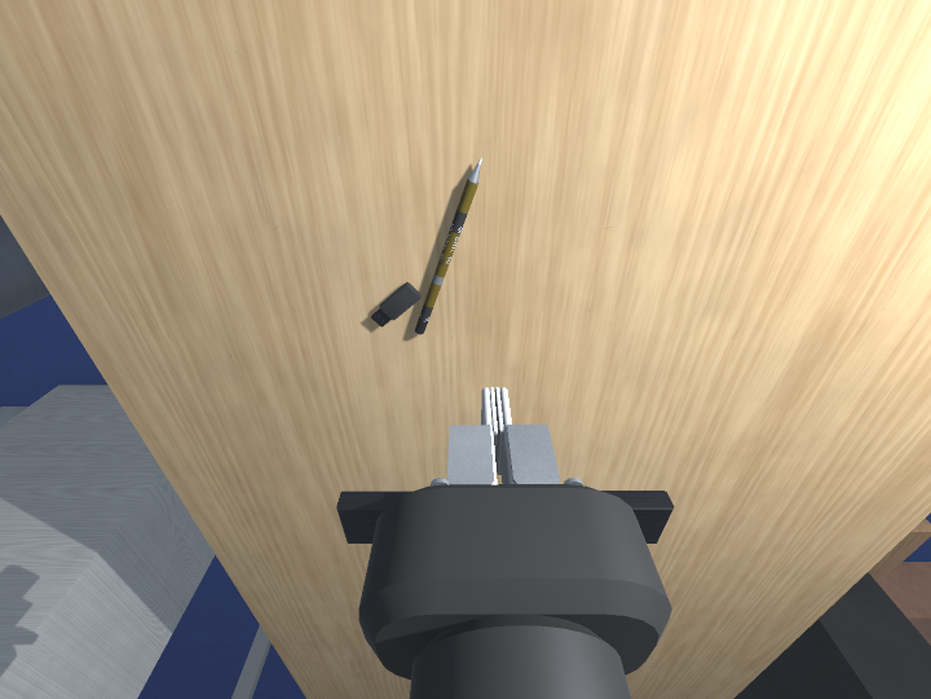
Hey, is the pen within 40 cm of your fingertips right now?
yes

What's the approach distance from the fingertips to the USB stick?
Ignoring sideways offset, the USB stick is ahead of the fingertips along the gripper's pointing direction by 16.0 cm.

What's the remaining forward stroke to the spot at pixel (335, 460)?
The approach depth from the fingertips to the spot at pixel (335, 460) is about 16.4 cm.

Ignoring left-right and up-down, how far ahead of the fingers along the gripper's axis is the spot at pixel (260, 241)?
Measured along the approach axis, the fingertips are short of the spot at pixel (260, 241) by 16.7 cm.

